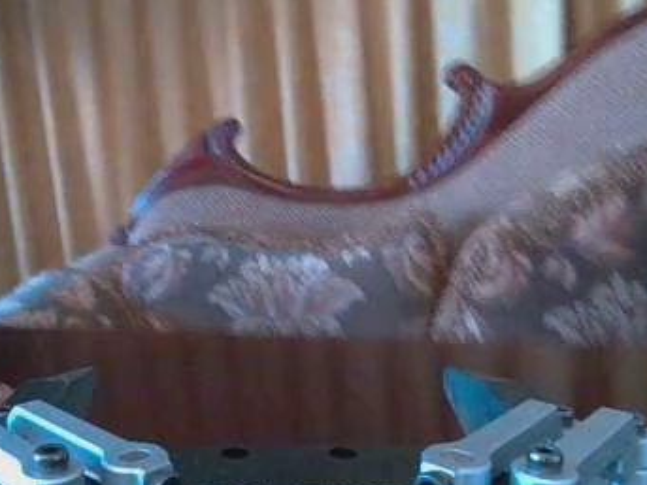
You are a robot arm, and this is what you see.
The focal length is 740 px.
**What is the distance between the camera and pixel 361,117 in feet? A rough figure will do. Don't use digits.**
Seven feet.

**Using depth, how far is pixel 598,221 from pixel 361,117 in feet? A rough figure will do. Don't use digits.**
Three feet.

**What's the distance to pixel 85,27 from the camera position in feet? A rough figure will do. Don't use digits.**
Eight feet.

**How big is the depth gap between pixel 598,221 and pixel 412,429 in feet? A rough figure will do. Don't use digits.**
Three feet.

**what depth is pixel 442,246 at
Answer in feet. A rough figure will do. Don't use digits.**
Five feet.

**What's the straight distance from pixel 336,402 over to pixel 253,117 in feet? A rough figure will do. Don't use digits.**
Six feet.

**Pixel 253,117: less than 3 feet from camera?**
Nope.

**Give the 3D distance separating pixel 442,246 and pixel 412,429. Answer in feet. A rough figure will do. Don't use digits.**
Four feet.

